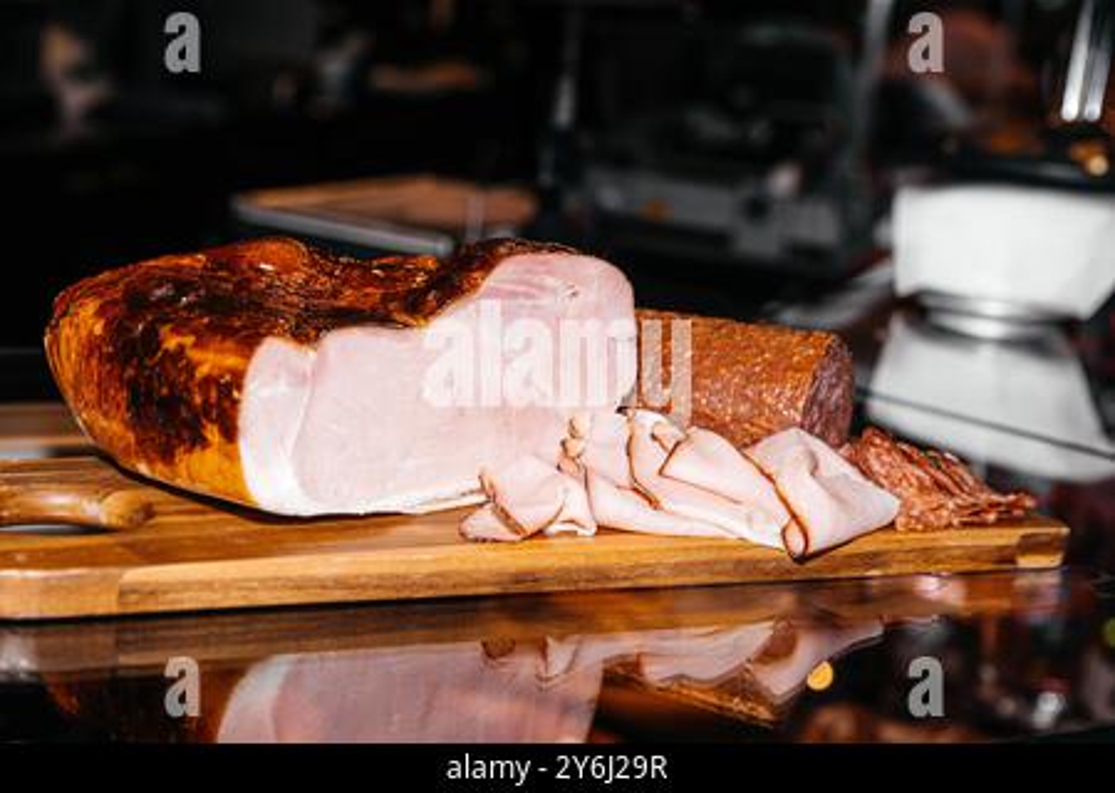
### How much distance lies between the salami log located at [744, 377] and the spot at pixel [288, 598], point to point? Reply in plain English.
approx 286 mm

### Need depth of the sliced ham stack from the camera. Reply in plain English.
Estimated at 1032 mm.

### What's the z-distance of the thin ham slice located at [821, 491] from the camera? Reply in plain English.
1016 mm or so.

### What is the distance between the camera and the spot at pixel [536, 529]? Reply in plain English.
It's about 993 mm away.

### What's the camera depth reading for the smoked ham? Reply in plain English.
The depth is 1012 mm.

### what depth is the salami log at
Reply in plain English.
Depth: 1117 mm.

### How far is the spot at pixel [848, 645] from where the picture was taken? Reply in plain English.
961 mm or so.

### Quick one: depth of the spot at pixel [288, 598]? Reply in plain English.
It's 956 mm away.

